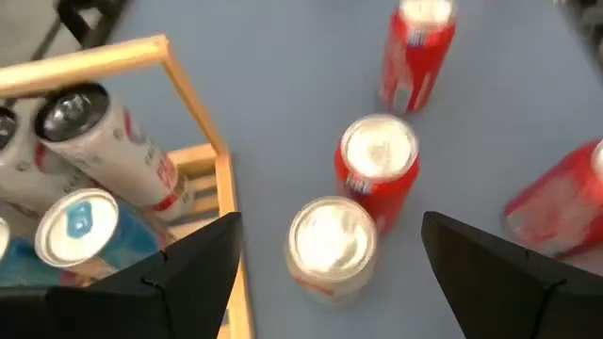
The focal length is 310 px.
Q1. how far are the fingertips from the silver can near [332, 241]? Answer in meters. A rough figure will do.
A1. 0.11 m

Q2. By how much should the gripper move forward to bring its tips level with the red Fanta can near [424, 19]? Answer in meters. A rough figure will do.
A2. 0.23 m

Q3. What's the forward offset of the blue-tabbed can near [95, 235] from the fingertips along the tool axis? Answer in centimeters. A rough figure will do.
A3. 8 cm

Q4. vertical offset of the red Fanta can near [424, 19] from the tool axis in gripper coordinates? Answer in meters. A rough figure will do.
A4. 0.09 m up

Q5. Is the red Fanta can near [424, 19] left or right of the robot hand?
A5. Right

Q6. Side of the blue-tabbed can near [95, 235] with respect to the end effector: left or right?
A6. Left

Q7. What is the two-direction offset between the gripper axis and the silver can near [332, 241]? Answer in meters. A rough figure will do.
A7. 0.01 m right, 0.06 m down

